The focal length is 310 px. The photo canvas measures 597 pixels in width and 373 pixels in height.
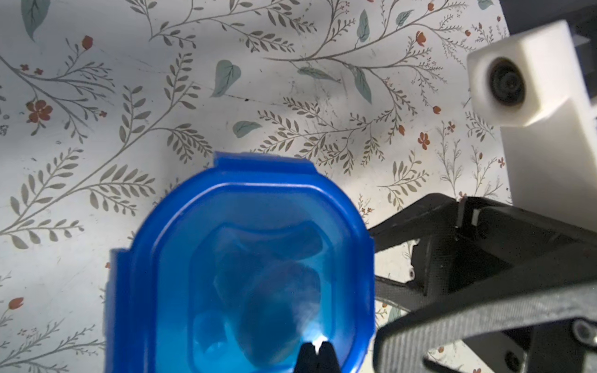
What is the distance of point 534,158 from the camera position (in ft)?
0.382

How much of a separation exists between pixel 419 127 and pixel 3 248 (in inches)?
13.29

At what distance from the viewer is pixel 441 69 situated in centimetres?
33.9

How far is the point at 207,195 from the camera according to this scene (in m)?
0.090

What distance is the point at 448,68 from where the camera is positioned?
0.343m

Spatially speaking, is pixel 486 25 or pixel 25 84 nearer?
pixel 25 84

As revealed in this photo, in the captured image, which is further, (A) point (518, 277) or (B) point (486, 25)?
(B) point (486, 25)

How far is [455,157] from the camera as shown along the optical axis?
1.115ft

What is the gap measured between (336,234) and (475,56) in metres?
0.085

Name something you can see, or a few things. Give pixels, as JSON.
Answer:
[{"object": "blue clip lid", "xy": [243, 288]}]

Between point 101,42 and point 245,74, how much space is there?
96 millimetres

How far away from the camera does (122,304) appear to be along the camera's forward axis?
8.3 centimetres

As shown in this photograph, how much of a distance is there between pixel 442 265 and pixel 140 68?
223mm

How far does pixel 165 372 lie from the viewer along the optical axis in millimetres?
87

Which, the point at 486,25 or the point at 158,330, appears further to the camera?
the point at 486,25

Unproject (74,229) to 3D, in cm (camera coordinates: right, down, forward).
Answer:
(-13.8, 2.5, 20.0)

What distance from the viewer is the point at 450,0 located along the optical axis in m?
0.352

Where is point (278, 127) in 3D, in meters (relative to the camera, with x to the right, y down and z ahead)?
(-0.016, -0.046, 0.258)
